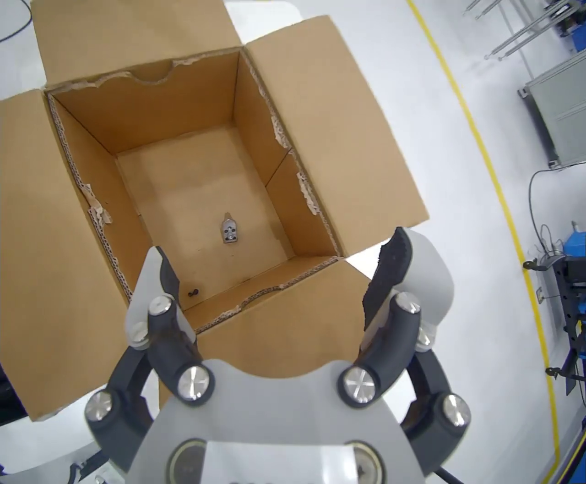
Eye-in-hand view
Checking: how far is the spot at pixel (x=56, y=194) from my camera right now (mm)?
The photo places the spot at pixel (x=56, y=194) at a depth of 202mm.
Which is nearer to us in this shot, the spot at pixel (x=404, y=336) or the spot at pixel (x=486, y=301)?
The spot at pixel (x=404, y=336) and the spot at pixel (x=486, y=301) differ in depth, and the closer of them is the spot at pixel (x=404, y=336).
Depth estimate for the spot at pixel (x=389, y=369), please. [mm]
Looking through the camera, the spot at pixel (x=389, y=369) is about 62mm away.
